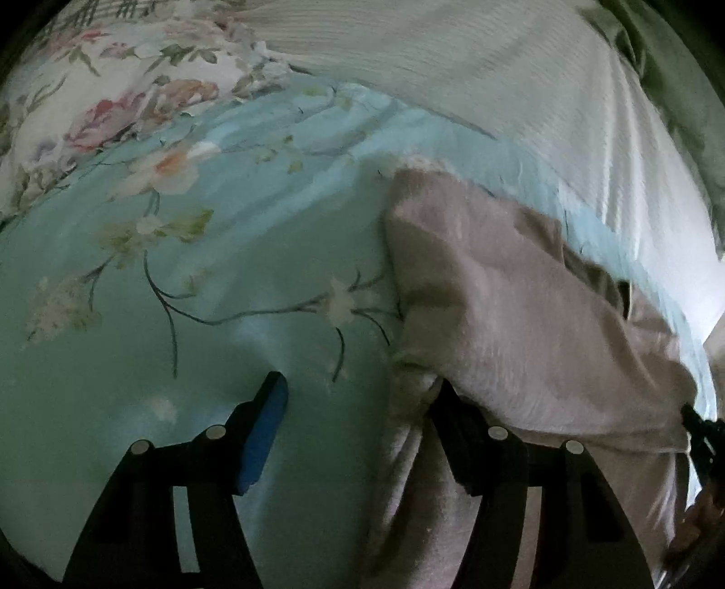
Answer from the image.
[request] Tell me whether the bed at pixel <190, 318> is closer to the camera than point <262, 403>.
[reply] nope
